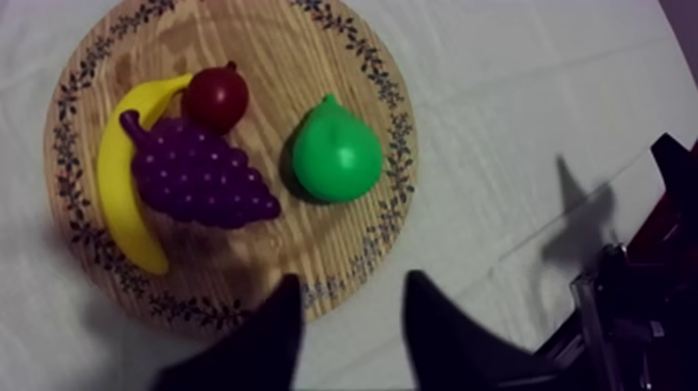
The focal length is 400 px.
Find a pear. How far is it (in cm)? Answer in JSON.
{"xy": [333, 154], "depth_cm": 28.5}
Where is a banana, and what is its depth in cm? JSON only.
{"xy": [119, 187], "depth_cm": 25.3}
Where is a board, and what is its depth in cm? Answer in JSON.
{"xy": [261, 63], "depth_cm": 33.7}
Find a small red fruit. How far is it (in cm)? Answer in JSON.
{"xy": [215, 97], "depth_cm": 27.5}
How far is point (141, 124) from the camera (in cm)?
26.6
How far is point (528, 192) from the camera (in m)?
0.425
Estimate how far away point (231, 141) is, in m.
0.321
